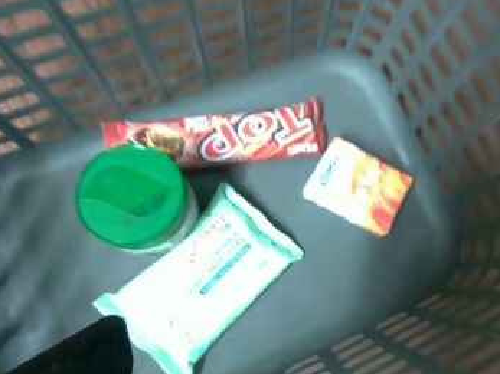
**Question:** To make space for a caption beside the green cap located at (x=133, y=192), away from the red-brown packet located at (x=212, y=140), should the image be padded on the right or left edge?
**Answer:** left

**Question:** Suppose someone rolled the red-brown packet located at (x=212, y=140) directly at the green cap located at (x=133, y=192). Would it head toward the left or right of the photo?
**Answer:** left

